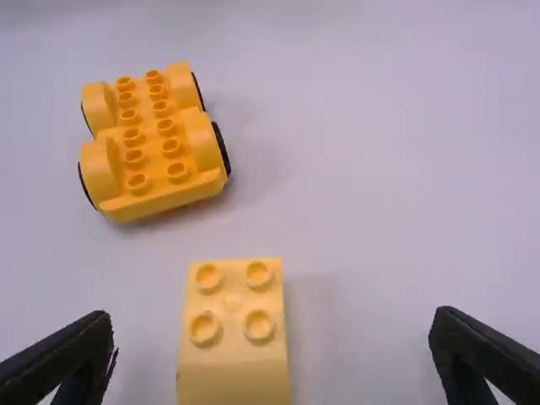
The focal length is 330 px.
- the studded yellow block seen at column 233, row 342 left-right relation to gripper: left
